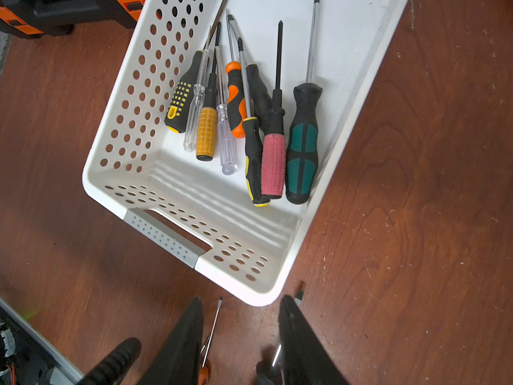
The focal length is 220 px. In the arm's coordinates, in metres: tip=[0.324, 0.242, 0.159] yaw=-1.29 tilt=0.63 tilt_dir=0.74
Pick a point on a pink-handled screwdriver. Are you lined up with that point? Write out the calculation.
Pink-handled screwdriver: pixel (274, 149)
Where the gripper would land if lowered vertically: (282, 245)
Error right in the image ≈ -0.001 m
Error up in the image ≈ 0.087 m
Image right, in the arm's axes = (cos(yaw), sin(yaw)) = (cos(-1.29), sin(-1.29)) = (0.277, -0.961)
Image up, in the arm's axes = (-sin(yaw), cos(yaw)) = (0.961, 0.277)
Move = error right × image right + error up × image up = -0.001 × (0.277, -0.961) + 0.087 × (0.961, 0.277) = (0.083, 0.025) m
Target = tip + move = (0.324, 0.242) + (0.083, 0.025) = (0.407, 0.267) m
Distance to move = √(0.083² + 0.025²) = 0.087 m
Lined up (within 0.02 m)? 0.087 ≥ 0.02, so no
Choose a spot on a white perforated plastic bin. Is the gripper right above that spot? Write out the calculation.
White perforated plastic bin: pixel (139, 174)
Where the gripper would land if lowered vertically: (282, 245)
Error right in the image ≈ -0.172 m
Error up in the image ≈ 0.075 m
Image right, in the arm's axes = (cos(yaw), sin(yaw)) = (cos(-1.29), sin(-1.29)) = (0.277, -0.961)
Image up, in the arm's axes = (-sin(yaw), cos(yaw)) = (0.961, 0.277)
Move = error right × image right + error up × image up = -0.172 × (0.277, -0.961) + 0.075 × (0.961, 0.277) = (0.024, 0.186) m
Target = tip + move = (0.324, 0.242) + (0.024, 0.186) = (0.348, 0.428) m
Distance to move = √(0.024² + 0.186²) = 0.188 m
Lined up (within 0.02 m)? 0.188 ≥ 0.02, so no
